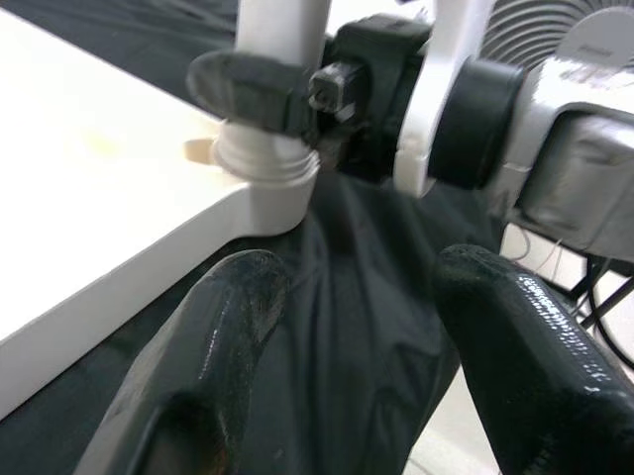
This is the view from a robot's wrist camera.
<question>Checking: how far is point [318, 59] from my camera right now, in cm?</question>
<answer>17 cm</answer>
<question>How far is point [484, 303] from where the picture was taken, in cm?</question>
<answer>7 cm</answer>
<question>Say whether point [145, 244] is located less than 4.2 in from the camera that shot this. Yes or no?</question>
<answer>no</answer>
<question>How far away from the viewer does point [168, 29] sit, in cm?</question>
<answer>42 cm</answer>
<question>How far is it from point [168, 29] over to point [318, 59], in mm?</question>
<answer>324 mm</answer>
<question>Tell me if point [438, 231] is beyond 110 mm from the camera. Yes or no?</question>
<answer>yes</answer>
